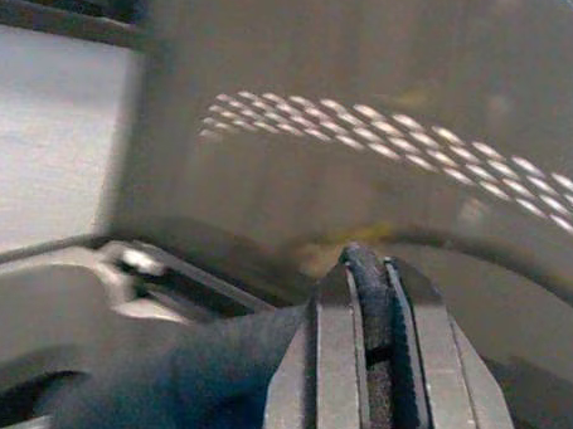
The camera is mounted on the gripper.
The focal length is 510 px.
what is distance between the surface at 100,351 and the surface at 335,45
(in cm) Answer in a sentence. I'd say 28.9 cm.
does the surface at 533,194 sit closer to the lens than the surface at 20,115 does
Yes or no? Yes
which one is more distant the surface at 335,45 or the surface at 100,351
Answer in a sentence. The surface at 100,351 is more distant.
